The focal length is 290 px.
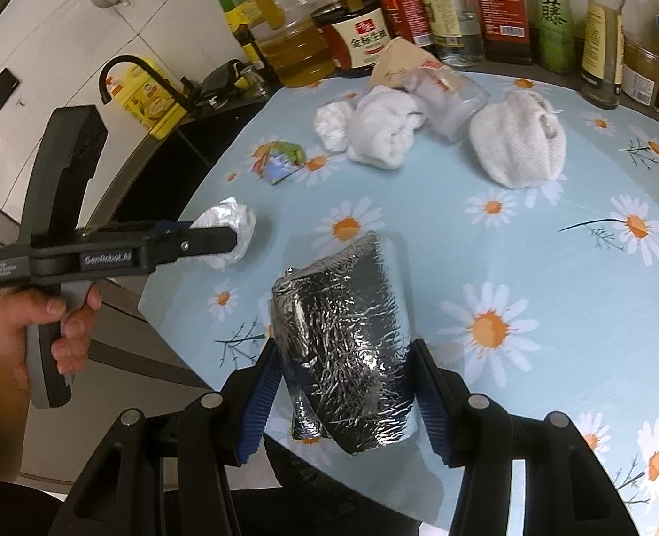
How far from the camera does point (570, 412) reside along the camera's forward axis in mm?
105

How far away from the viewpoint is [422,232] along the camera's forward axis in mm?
200

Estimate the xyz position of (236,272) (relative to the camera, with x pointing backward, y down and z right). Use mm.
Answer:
(-263, 4, -88)

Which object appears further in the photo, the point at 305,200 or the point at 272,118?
the point at 272,118

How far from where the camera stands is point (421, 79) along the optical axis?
0.193 m

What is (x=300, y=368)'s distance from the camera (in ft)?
0.316

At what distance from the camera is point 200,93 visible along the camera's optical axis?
587mm

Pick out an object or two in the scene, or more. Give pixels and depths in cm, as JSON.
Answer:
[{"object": "crinkled silver foil bag", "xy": [347, 341], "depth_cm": 9.5}]

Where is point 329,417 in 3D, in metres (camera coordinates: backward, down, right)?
(-0.097, 0.055, 0.000)

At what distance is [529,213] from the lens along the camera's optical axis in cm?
16.9

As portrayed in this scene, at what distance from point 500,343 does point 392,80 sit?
246mm

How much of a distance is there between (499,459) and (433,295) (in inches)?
5.36

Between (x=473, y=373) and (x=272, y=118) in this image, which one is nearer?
(x=473, y=373)

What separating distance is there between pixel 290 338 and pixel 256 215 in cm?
21.4

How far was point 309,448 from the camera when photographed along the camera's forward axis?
16.3 cm

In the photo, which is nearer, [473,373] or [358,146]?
[473,373]

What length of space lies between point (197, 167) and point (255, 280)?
0.646 metres

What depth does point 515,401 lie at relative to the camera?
12.6cm
